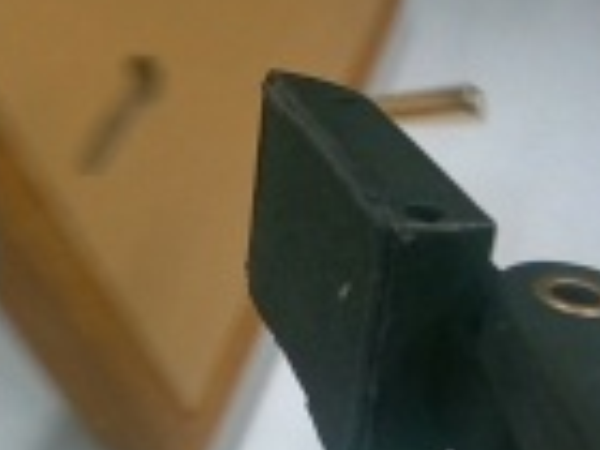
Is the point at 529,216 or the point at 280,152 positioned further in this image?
the point at 529,216

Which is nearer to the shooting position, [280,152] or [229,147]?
[280,152]

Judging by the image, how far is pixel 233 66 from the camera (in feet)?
0.660

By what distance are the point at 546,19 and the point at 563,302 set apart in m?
0.247

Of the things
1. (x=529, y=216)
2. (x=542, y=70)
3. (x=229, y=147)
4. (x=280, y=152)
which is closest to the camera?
(x=280, y=152)

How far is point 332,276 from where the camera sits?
0.093 m

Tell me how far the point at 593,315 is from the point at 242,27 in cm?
13.9

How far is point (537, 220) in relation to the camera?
0.253 metres

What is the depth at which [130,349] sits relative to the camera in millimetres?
165

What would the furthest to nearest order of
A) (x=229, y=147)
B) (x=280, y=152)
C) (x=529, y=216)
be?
(x=529, y=216)
(x=229, y=147)
(x=280, y=152)

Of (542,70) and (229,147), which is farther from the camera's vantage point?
(542,70)

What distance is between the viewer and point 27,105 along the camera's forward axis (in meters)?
0.144

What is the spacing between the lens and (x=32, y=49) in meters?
0.146

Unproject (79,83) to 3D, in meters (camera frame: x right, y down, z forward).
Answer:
(-0.038, -0.024, 0.156)

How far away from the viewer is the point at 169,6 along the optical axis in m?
0.181

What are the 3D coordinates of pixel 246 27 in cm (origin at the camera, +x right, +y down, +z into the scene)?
(-1.2, -4.3, 20.7)

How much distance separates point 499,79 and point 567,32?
36 mm

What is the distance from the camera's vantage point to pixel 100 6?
0.162 m

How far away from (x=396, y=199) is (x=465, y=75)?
212mm

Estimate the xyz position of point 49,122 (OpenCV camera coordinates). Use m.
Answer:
(-0.041, -0.017, 0.148)

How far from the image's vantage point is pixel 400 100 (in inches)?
10.73

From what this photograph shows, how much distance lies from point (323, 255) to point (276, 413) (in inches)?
4.45
